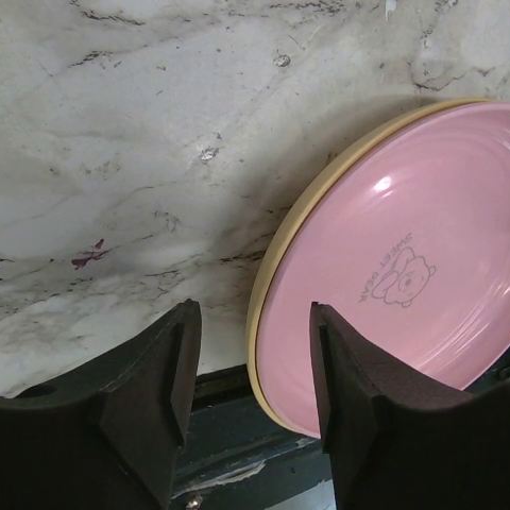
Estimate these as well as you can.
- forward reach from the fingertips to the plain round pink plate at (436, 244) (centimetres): 7.4
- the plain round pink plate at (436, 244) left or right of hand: right
